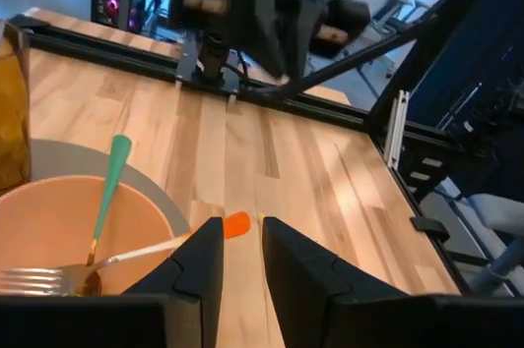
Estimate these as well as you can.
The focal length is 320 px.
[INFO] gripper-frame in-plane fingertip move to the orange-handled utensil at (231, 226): right 0.2 cm; down 6.6 cm
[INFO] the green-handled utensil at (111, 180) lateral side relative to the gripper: left
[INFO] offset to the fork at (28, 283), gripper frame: left 16.2 cm; down 11.2 cm; forward 11.4 cm
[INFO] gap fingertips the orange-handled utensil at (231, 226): 14.3 cm
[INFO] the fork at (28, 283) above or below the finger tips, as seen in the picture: below
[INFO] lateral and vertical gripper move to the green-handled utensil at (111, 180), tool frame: left 10.3 cm; down 4.3 cm
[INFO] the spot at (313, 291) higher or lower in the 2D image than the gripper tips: lower
